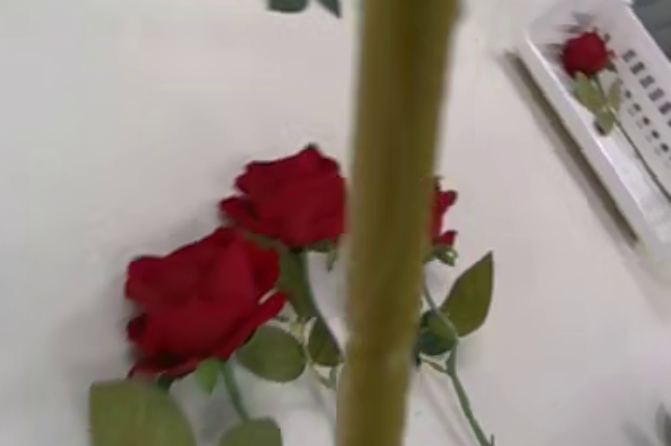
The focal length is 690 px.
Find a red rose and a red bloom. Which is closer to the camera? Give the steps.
Red rose: at (215, 295), depth ~ 33.3 cm
Red bloom: at (589, 54), depth ~ 98.8 cm
Compare the depths: 33.3 < 98.8
Closer: red rose
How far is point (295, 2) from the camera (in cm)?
65.2
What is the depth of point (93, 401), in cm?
30.6
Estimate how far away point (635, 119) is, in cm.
105.7
